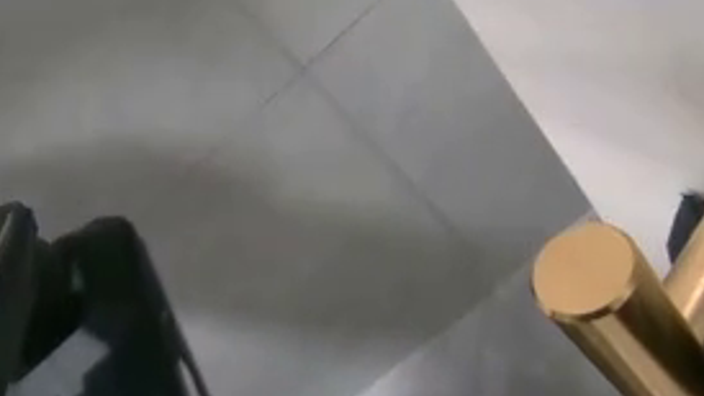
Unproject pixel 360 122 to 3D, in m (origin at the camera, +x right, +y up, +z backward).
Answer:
(0.007, 0.068, -0.766)

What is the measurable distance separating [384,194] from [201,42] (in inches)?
9.50

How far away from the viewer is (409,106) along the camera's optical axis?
766mm

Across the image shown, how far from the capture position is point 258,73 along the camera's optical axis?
71.1 cm

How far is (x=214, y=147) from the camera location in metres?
0.748

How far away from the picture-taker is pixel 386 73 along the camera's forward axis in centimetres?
74.0

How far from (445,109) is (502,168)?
10.1cm

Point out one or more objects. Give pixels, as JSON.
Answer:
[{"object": "handle", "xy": [671, 335]}]

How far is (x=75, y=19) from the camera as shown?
641mm

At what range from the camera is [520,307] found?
0.946m

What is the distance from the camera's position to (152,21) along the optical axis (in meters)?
0.660

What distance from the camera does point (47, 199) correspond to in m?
0.735

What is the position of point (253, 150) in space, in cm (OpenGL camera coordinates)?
(-9.0, 4.3, -75.9)
